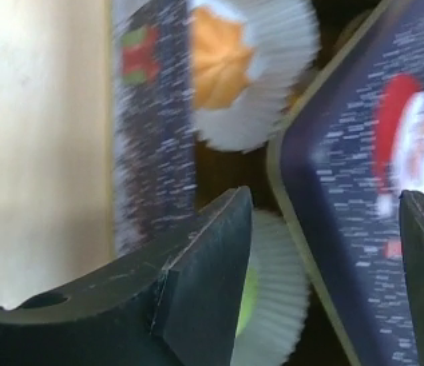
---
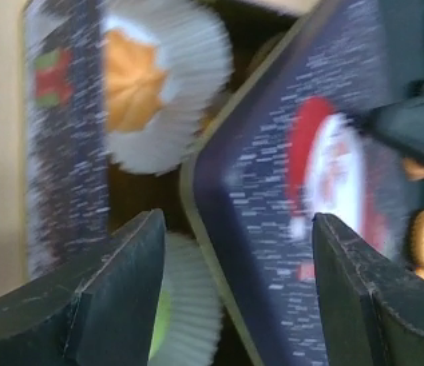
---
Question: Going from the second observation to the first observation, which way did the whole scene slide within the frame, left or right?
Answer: right

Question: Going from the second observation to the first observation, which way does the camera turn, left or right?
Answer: left

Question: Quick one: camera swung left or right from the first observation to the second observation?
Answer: right

